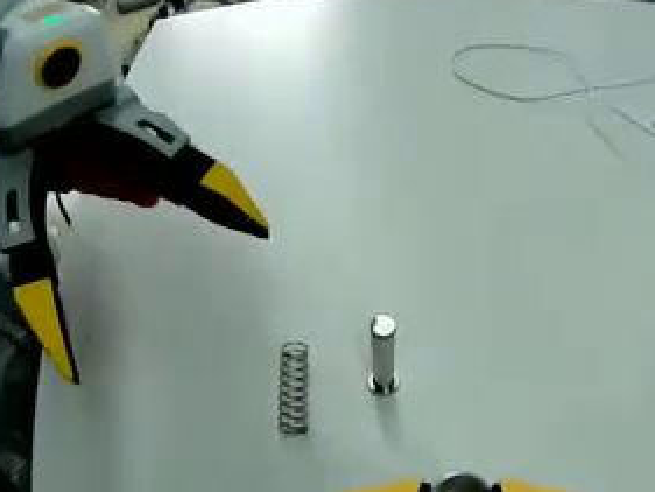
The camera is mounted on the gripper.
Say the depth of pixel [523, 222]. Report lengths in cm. roughly 34.6 cm
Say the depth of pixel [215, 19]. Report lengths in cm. roughly 69.0 cm
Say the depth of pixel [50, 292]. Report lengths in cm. roughly 20.7 cm
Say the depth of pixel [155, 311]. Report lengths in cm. roughly 31.7 cm
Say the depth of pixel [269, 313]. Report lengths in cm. roughly 30.9 cm
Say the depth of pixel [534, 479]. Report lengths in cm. roughly 21.6 cm
